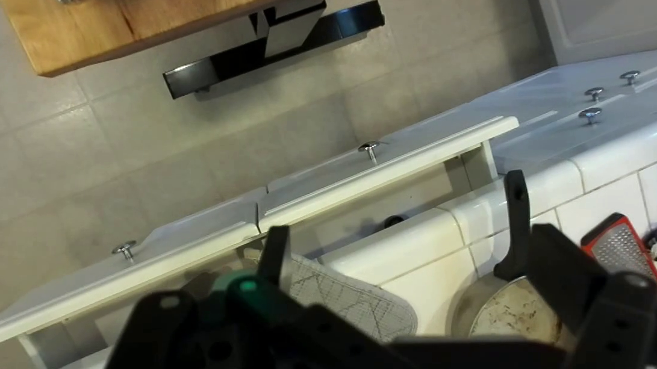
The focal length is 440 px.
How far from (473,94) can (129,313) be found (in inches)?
46.84

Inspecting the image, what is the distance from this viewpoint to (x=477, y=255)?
1.643 ft

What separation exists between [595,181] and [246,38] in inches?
41.69

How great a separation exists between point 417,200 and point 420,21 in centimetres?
91.0

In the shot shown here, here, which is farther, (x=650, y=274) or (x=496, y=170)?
(x=496, y=170)

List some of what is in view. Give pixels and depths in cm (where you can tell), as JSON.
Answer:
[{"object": "pot", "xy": [512, 313], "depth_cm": 51.5}, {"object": "towel", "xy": [349, 301], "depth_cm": 46.8}, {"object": "open drawer", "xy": [385, 189]}]

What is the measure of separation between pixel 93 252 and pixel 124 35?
1.16 m

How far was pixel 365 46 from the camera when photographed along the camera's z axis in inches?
53.47

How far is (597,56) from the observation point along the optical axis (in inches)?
46.56

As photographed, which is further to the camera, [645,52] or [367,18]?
[367,18]

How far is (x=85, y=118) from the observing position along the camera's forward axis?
131.4cm

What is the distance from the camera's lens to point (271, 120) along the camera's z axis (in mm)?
1358

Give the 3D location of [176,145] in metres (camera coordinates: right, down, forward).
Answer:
(-0.465, -0.119, 1.350)

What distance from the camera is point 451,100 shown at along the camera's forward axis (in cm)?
142.0

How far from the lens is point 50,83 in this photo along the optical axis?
1.29m

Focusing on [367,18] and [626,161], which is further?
[367,18]

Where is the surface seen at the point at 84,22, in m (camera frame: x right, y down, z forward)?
(-0.228, -0.152, 0.414)

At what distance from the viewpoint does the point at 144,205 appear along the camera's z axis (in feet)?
4.51
